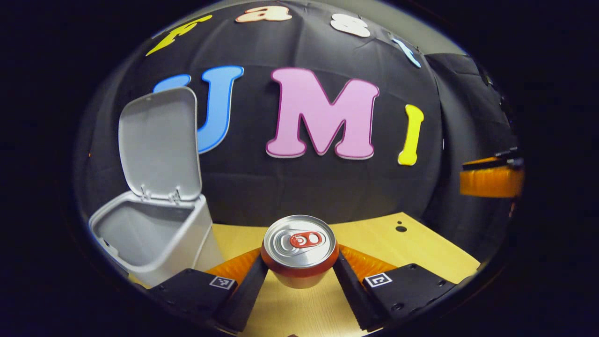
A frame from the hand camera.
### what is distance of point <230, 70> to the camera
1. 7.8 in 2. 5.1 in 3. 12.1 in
3

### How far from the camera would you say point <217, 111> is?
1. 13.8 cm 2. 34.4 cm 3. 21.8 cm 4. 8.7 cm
2

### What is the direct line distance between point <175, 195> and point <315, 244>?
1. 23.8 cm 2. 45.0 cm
1

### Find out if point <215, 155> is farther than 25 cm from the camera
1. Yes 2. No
1

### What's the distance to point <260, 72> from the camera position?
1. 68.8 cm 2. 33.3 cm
2

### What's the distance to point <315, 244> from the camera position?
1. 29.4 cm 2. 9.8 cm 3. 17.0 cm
2

